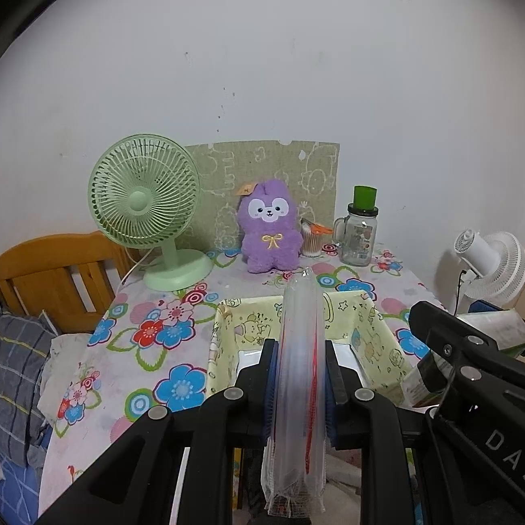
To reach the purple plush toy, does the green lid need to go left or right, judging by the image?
left

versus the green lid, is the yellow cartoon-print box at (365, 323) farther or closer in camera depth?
closer

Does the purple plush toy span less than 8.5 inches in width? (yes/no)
yes

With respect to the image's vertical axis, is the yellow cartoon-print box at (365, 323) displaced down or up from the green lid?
down

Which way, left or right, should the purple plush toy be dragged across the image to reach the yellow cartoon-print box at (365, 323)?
right

